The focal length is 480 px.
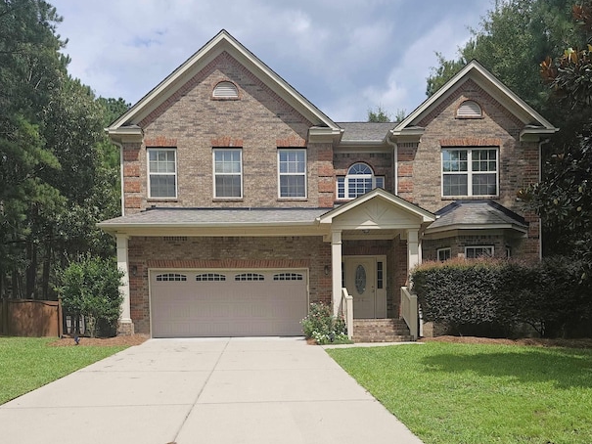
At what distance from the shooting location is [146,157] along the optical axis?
53.9ft

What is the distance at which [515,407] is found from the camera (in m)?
6.29

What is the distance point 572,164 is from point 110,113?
103 feet

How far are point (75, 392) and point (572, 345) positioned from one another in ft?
37.6

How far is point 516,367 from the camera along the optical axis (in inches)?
358

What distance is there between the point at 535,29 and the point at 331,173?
10131 mm

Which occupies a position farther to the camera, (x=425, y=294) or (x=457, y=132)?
(x=457, y=132)

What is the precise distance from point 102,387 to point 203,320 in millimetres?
7879

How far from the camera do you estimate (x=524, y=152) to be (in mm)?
16894

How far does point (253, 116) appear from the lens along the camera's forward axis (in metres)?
16.7

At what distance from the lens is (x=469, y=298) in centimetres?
1323

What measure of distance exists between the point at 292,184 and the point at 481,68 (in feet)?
24.9

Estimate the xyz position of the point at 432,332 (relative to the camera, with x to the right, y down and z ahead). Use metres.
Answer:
(4.17, 3.35, 14.81)

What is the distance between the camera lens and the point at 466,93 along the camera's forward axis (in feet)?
55.9

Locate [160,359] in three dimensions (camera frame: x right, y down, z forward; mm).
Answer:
(-3143, 3198, 11255)

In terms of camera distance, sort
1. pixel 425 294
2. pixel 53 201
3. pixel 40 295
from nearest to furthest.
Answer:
pixel 425 294, pixel 53 201, pixel 40 295

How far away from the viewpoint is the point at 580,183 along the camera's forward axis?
9.24 meters

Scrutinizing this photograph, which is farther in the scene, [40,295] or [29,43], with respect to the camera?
[40,295]

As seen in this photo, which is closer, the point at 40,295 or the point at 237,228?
the point at 237,228

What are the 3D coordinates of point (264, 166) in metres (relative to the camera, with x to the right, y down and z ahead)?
(-1.08, -1.90, 16.66)

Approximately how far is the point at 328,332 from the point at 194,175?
22.8 feet

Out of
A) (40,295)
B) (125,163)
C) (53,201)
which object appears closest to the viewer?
(125,163)

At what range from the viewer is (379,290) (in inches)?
676
